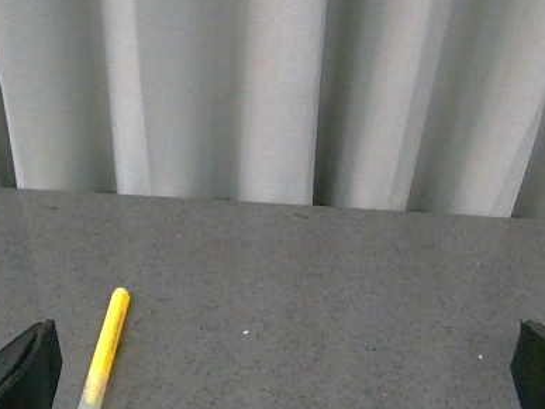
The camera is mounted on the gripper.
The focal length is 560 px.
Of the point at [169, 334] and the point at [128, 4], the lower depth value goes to the point at [169, 334].
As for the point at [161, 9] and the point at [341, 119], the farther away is the point at [341, 119].
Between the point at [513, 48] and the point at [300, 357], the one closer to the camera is the point at [300, 357].
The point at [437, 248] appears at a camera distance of 24.2 inches.
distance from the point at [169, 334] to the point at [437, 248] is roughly 12.2 inches
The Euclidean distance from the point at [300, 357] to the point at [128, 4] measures 14.8 inches.
